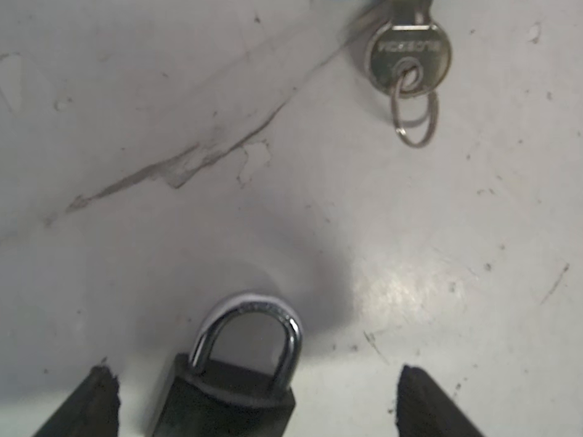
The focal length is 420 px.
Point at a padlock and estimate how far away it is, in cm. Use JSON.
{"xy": [218, 428], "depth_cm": 10.0}
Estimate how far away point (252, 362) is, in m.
0.108
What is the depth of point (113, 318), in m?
0.103
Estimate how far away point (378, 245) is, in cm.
10.9
